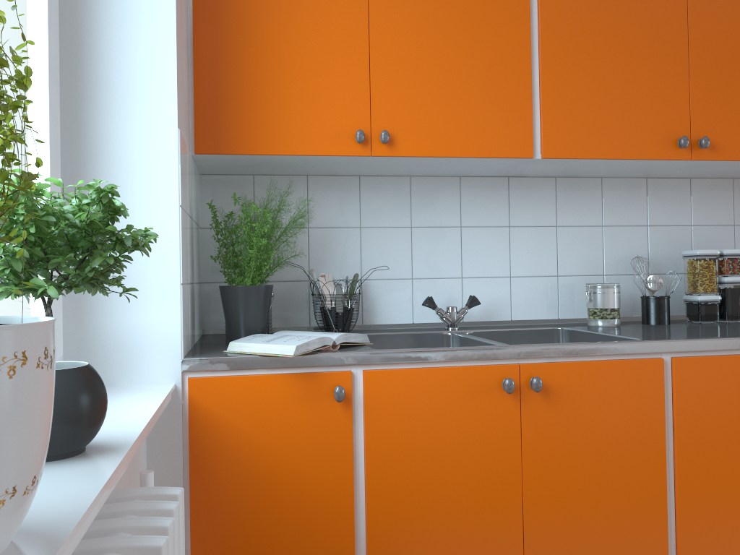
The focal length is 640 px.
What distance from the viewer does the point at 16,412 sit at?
54cm

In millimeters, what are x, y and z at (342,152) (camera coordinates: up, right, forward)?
(353, -26, 1910)

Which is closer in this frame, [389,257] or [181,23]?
[181,23]

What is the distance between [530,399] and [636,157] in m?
0.92

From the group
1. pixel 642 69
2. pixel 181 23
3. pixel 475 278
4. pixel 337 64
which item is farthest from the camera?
pixel 475 278

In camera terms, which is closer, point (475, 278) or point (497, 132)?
point (497, 132)

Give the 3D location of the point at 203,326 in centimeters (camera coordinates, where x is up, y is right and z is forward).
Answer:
(-19, -50, 219)

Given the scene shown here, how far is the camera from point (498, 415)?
5.41 feet

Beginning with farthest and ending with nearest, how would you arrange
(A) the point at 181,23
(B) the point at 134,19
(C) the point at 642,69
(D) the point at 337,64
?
(C) the point at 642,69 → (D) the point at 337,64 → (A) the point at 181,23 → (B) the point at 134,19

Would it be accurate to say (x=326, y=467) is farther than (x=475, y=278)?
No

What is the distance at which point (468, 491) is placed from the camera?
1633 millimetres

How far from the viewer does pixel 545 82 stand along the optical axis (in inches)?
79.4

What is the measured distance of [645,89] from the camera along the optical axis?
6.80ft

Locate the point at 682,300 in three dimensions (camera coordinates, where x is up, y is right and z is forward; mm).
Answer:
(-118, 1284, 2478)

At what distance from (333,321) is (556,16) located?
1.21 metres

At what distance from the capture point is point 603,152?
204cm

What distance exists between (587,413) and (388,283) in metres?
0.85

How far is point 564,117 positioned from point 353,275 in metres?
0.87

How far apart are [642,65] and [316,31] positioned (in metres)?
1.06

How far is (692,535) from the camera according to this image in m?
1.73

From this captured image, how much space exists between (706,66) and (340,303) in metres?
1.44

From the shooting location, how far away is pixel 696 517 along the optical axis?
1.73 meters

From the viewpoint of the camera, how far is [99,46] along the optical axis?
59.3 inches
